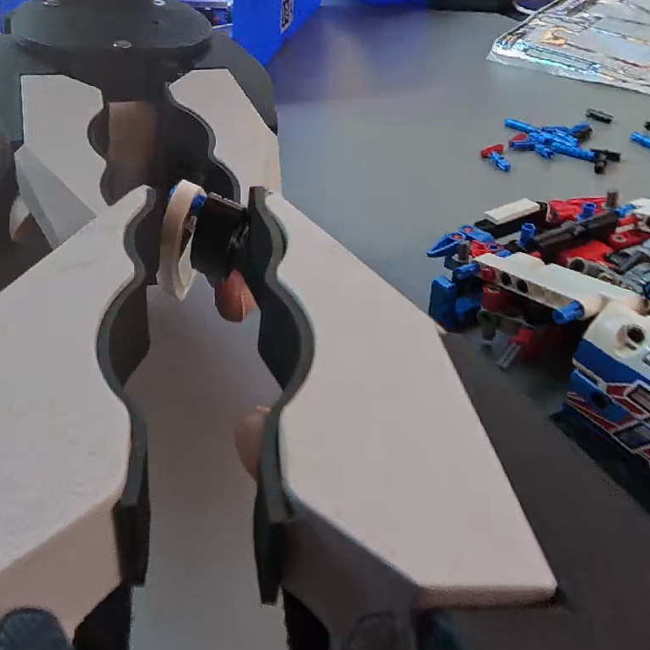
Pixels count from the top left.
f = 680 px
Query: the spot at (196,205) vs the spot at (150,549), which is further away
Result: the spot at (150,549)
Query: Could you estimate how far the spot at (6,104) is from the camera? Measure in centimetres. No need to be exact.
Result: 18 cm
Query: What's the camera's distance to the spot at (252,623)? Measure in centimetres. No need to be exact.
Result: 20 cm
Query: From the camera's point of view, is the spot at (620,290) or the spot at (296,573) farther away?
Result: the spot at (620,290)
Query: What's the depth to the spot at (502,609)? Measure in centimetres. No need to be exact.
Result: 7 cm
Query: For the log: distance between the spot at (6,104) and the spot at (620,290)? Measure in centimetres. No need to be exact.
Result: 20 cm
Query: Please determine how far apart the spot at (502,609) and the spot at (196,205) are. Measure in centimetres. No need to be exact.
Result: 9 cm
